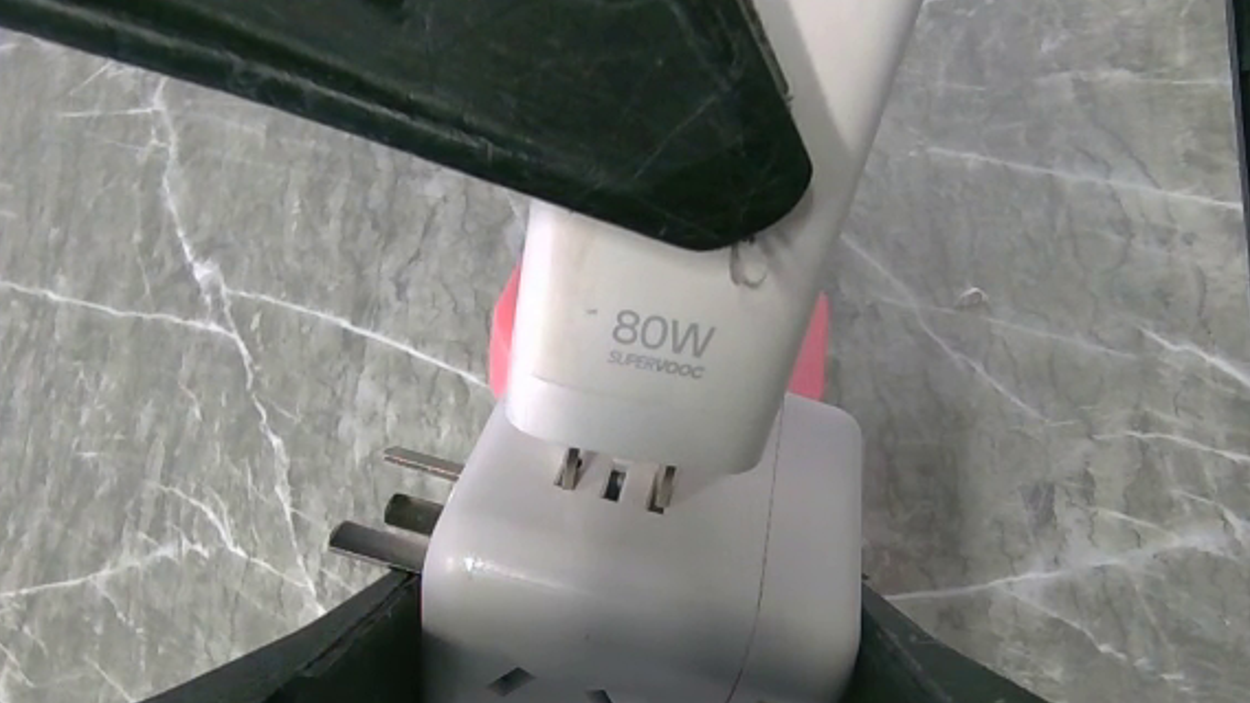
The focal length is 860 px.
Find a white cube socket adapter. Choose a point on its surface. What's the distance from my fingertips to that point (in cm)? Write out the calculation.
Where the fingertips would meet: pixel (632, 584), depth ≈ 14.9 cm
White cube socket adapter: pixel (642, 640), depth ≈ 10.9 cm
Ahead = object depth - fingertip depth = 10.9 - 14.9 = -4.0 cm
Right of the fingertips ≈ 0.3 cm
Down from the fingertips ≈ 0.2 cm
Distance = sqrt(ahead^2 + right^2 + down^2) = sqrt((-4.0)^2 + 0.3^2 + 0.2^2) = 4.0 cm
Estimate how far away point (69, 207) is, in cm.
49.0
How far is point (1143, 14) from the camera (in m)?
0.264
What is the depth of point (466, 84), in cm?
6.8
